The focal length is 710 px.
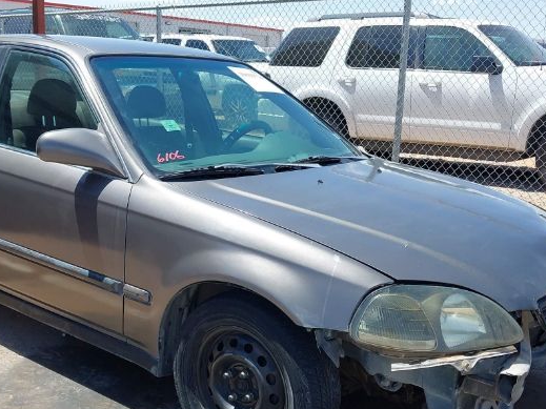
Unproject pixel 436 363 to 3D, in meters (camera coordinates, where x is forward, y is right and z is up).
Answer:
(2.40, 0.54, -0.53)

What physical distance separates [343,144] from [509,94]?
15.8 ft

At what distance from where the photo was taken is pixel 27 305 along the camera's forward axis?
351cm

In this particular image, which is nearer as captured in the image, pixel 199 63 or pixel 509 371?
pixel 509 371

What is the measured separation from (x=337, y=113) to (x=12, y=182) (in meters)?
6.42

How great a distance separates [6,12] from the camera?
49.2 ft

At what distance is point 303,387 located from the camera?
2.52 metres

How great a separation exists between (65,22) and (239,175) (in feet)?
35.6

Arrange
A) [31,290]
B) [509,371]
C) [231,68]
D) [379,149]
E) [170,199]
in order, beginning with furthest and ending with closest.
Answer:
1. [379,149]
2. [231,68]
3. [31,290]
4. [170,199]
5. [509,371]

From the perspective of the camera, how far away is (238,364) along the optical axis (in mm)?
2733

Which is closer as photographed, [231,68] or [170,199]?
[170,199]

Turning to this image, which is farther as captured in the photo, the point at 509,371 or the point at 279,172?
the point at 279,172

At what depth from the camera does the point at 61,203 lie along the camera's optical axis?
3195mm

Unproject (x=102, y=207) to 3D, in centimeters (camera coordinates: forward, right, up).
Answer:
(304, -73, -1)

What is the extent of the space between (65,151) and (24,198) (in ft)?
1.64

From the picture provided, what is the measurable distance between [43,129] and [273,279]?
1.63 m

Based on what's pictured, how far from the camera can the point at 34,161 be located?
3.37 metres

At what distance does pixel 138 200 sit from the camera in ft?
9.64

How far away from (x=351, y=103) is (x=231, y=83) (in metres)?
5.29

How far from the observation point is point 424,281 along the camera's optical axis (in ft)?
8.12

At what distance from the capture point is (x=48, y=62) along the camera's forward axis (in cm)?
358

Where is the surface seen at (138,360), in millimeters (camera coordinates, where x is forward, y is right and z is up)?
(3033, -581, -671)

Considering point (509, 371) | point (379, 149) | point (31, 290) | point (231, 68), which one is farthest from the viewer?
point (379, 149)
